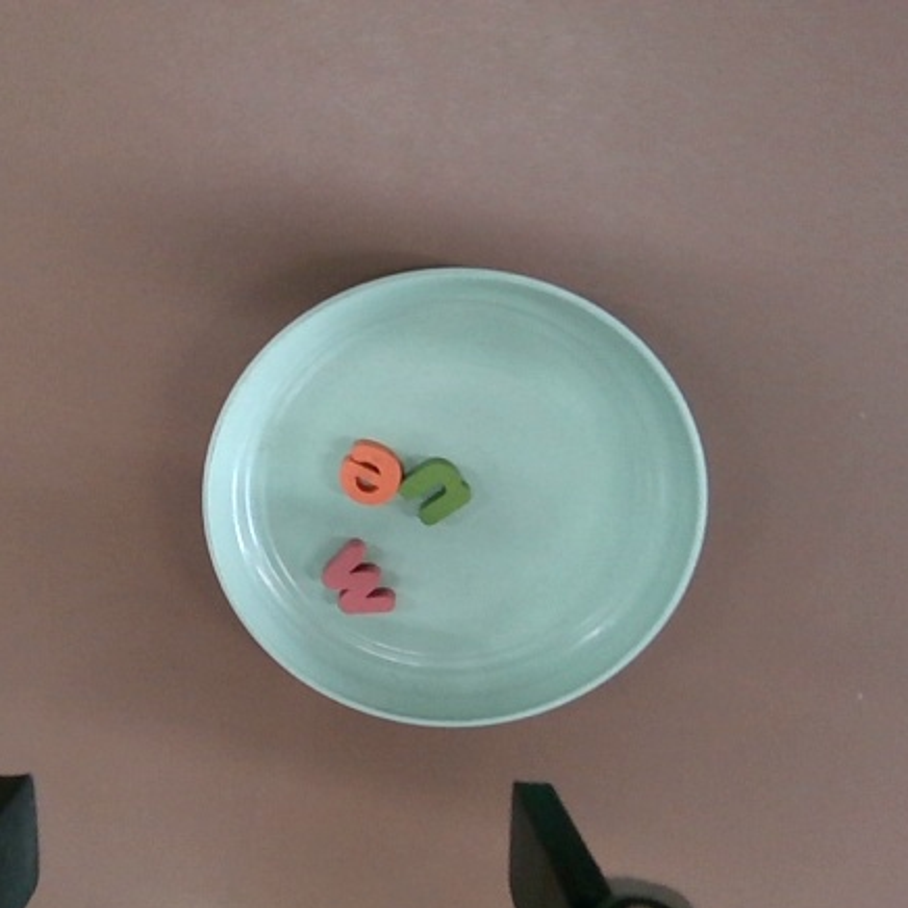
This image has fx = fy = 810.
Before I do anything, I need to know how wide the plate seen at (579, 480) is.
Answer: 20 cm
